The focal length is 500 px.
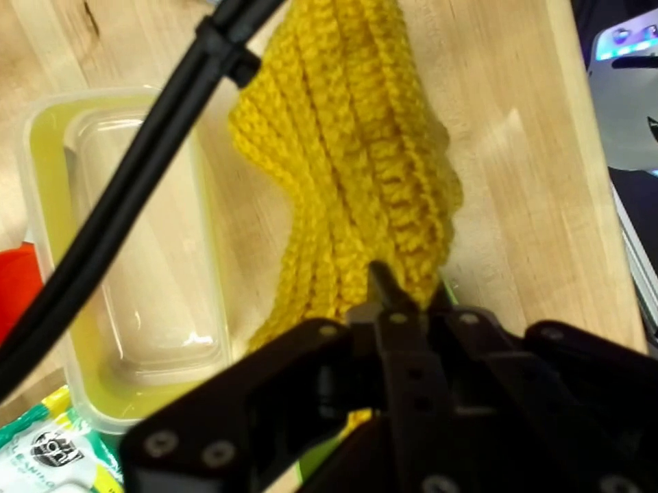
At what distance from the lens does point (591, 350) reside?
0.377 ft

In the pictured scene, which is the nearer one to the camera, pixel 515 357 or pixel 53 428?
pixel 515 357

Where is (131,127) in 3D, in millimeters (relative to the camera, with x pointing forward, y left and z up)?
(380, 150, 91)

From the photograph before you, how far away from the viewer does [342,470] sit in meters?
0.082

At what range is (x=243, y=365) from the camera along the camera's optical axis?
0.349 ft

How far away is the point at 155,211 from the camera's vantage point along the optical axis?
1.297 feet

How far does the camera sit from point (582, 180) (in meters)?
0.420

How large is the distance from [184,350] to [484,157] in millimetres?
295

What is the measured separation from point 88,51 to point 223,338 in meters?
0.245

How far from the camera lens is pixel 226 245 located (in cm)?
40.6

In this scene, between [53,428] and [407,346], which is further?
[53,428]

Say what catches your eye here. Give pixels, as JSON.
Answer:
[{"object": "cloth", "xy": [351, 151]}]

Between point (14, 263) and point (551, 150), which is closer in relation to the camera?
point (14, 263)

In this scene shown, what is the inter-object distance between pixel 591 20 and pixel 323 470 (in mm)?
652

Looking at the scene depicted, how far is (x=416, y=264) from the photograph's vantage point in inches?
5.97

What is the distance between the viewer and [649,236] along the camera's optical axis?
0.631 m

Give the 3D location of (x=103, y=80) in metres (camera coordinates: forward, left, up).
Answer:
(0.372, 0.168, 0.124)

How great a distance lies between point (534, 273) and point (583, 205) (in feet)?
0.226
